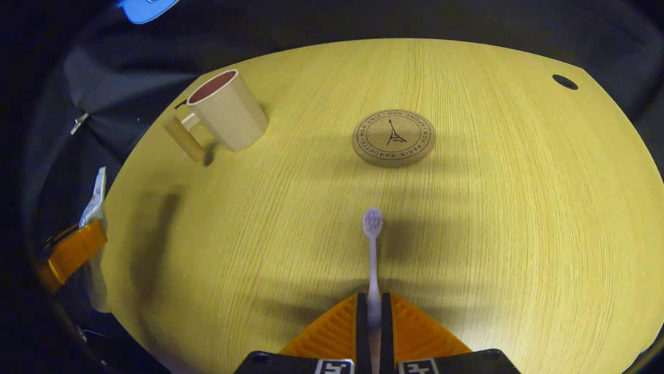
Prompt: What's the distance from my viewpoint to the spot at pixel column 444, row 159? Answer in a sentence.
Response: The range from the camera to the spot at pixel column 444, row 159 is 21.2 cm.

Prompt: Please identify which of the spot at pixel column 361, row 262 and the spot at pixel column 179, row 291 is nearest the camera. Answer in a sentence.
Response: Out of the spot at pixel column 361, row 262 and the spot at pixel column 179, row 291, closest to the camera is the spot at pixel column 361, row 262.

Prompt: How much farther away does the spot at pixel column 206, row 252 sit than the spot at pixel column 503, row 236? Answer in a sentence.
Response: Behind the spot at pixel column 503, row 236, at a greater camera distance, sits the spot at pixel column 206, row 252, by 7.4 cm.

Prompt: Depth of the spot at pixel column 398, row 293 from the viewer? Answer in a sentence.
Response: The z-distance from the camera to the spot at pixel column 398, row 293 is 15.8 cm.

Prompt: In the actual world, the spot at pixel column 398, row 293 is how far from the spot at pixel column 370, row 286? Answer in a sentence.
Response: The estimated distance from the spot at pixel column 370, row 286 to the spot at pixel column 398, row 293 is 3.4 cm.

Prompt: Give me the direct distance from the spot at pixel column 444, row 159 to the spot at pixel column 206, row 252. Answer in a sentence.
Response: The straight-line distance between the spot at pixel column 444, row 159 and the spot at pixel column 206, row 252 is 27.6 cm.

